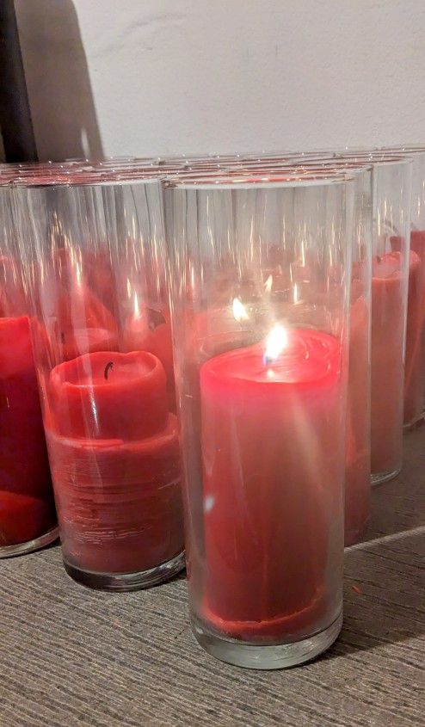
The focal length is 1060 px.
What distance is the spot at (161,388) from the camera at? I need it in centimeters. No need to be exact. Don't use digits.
Sixty-eight centimetres.
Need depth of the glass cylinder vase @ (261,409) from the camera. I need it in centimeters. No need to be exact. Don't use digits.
Fifty-seven centimetres.
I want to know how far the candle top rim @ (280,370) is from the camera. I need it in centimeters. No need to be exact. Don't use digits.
Fifty-eight centimetres.
